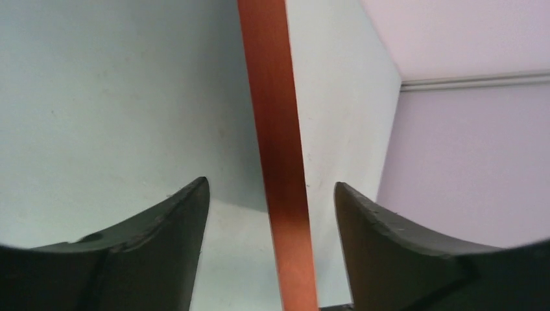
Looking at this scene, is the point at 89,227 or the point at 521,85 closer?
the point at 89,227

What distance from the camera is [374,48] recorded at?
2.400 ft

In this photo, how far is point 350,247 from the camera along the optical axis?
123mm

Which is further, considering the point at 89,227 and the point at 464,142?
the point at 464,142

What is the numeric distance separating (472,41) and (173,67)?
72.0 centimetres

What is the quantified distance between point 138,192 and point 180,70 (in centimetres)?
15.3

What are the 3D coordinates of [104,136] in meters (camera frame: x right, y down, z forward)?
(-0.177, -0.021, 0.285)

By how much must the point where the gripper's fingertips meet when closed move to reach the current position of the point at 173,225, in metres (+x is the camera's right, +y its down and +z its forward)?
(-0.034, 0.006, -0.054)

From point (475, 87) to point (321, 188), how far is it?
59.5 cm

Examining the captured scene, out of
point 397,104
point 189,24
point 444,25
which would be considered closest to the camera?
point 189,24

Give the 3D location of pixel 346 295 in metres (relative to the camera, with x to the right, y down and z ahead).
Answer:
(0.187, 0.369, 0.737)

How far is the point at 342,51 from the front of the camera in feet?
2.02

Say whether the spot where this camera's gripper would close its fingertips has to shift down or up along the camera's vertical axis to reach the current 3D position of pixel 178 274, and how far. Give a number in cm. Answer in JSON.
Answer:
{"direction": "down", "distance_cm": 2.5}

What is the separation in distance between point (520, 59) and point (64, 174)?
957 mm

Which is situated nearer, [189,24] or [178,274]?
[178,274]

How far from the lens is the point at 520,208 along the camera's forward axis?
667mm

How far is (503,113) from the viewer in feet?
2.45

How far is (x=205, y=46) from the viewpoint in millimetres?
361

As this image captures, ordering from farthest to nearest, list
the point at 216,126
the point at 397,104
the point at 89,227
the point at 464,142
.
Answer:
the point at 397,104 > the point at 464,142 > the point at 216,126 > the point at 89,227

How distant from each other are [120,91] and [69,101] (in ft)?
0.16

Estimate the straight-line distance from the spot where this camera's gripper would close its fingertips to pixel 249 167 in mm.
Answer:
290

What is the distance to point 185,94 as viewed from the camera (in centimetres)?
34.6

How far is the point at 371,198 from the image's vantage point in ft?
2.64

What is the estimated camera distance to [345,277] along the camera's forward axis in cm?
72.0

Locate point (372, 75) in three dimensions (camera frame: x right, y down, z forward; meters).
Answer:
(0.255, -0.216, 0.737)

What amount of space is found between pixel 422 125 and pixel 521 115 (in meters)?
0.23

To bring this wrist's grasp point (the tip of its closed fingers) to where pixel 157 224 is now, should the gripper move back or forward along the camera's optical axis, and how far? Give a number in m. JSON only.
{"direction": "back", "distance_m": 0.060}
